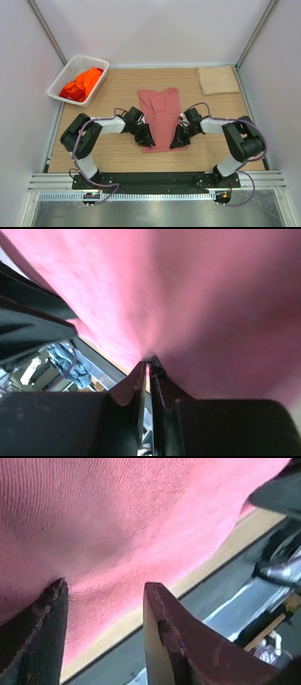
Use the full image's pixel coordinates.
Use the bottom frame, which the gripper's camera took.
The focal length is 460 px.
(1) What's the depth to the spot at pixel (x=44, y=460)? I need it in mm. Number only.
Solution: 92
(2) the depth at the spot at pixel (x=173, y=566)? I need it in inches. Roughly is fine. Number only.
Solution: 8
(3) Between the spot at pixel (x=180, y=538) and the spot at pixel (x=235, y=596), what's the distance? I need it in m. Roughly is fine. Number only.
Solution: 0.28
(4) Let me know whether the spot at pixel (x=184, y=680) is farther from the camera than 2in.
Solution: yep
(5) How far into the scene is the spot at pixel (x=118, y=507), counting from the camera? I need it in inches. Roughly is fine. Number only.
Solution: 5
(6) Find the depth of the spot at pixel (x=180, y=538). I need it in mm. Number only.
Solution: 184
